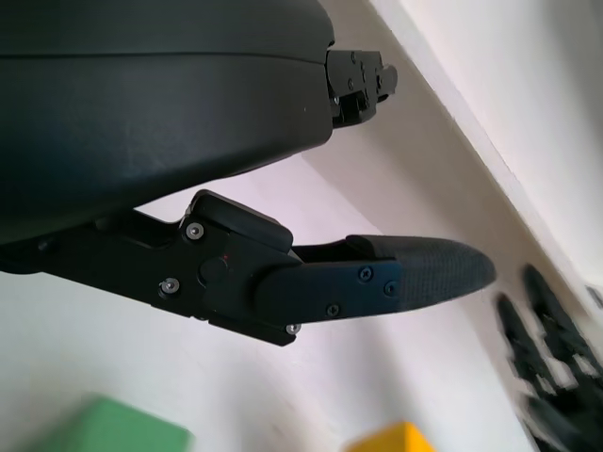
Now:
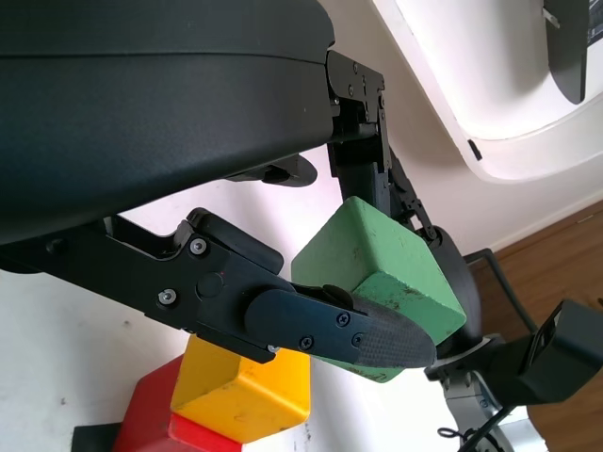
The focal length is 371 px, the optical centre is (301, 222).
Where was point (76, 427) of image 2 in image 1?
out of view
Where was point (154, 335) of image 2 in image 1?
[292, 432]
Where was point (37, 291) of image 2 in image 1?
[217, 371]
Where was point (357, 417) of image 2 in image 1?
out of view
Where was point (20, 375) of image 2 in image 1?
[205, 438]
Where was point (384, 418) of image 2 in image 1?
out of view
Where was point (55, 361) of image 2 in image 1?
[226, 433]
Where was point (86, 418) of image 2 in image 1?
out of view
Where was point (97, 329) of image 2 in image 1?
[253, 414]
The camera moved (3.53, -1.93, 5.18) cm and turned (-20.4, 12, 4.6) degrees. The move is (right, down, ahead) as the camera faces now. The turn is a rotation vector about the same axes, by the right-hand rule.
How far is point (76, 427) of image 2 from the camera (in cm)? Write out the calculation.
In image 1: out of view, so can't triangulate
Estimated depth ≈ 16.7 cm
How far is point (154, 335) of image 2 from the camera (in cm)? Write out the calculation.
In image 1: (292, 432)
Lens distortion: small
With the camera's turn undone = (292, 432) rotated by (20.4, -12, -4.6) degrees = (228, 287)
Shift in x = 228 - 154 = 74 px
Pixels from centre = 228 - 301 = -73 px
Depth = (focal length × move right - pixels from centre × move ahead) / shift = (371 × 3.53 - (-73) × 5.18) / 74 = (1309.63 - (-378.14)) / 74 = 1687.77 / 74 = 22.8 cm
